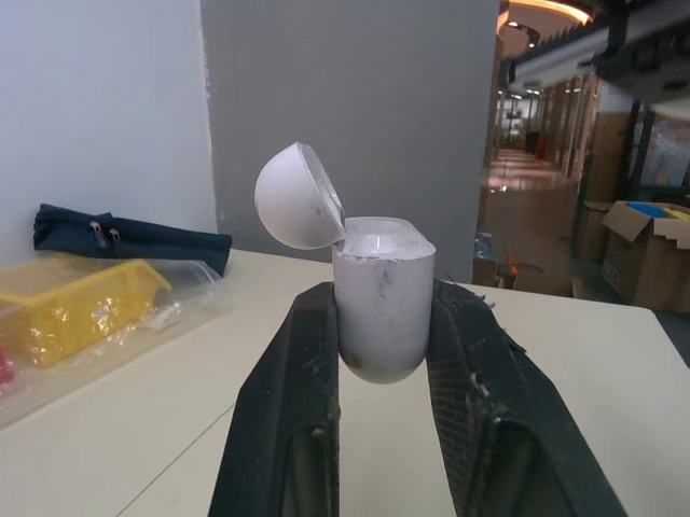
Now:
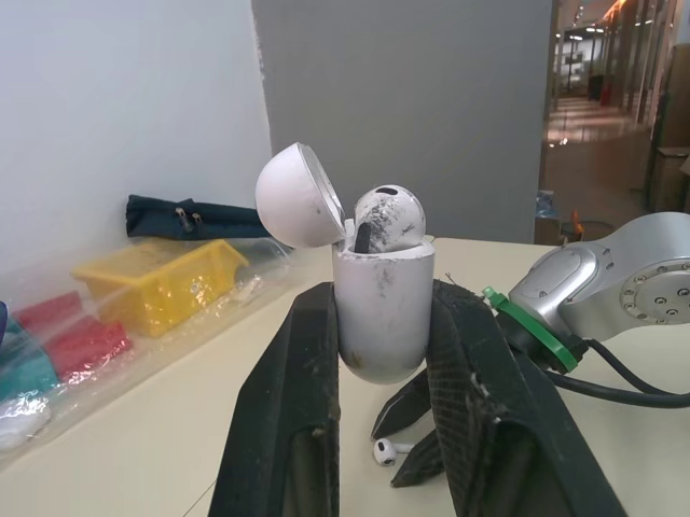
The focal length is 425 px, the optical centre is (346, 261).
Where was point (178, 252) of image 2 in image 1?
[87, 270]
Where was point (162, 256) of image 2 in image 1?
[67, 274]
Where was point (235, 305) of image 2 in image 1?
[145, 333]
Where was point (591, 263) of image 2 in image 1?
moved
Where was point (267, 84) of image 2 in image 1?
[212, 103]
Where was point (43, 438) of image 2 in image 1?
out of view
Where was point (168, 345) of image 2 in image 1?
[57, 376]
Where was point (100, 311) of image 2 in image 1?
out of view
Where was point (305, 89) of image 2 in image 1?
[251, 112]
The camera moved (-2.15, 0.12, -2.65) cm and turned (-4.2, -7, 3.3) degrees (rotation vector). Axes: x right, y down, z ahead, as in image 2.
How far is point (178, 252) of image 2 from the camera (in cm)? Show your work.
In image 1: (87, 270)
Lens distortion: small
Corrected for the turn = (87, 270) rotated by (4.2, 7, -3.3) degrees = (154, 252)
Parallax in x = 154 - 178 = -24 px
Pixels from centre = 154 - 346 = -192 px
Depth = (focal length * move right - pixels from centre * move ahead) / parallax = (425 * (-2.15) - (-192) * (-2.65)) / (-24) = (-913.75 - 508.8) / (-24) = -1422.55 / (-24) = 59.3 cm
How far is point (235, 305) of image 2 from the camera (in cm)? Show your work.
In image 1: (145, 333)
Lens distortion: small
Corrected for the turn = (145, 333) rotated by (4.2, 7, -3.3) degrees = (210, 308)
Parallax in x = 210 - 235 = -25 px
Pixels from centre = 210 - 346 = -136 px
Depth = (focal length * move right - pixels from centre * move ahead) / parallax = (425 * (-2.15) - (-136) * (-2.65)) / (-25) = (-913.75 - 360.4) / (-25) = -1274.15 / (-25) = 51.0 cm
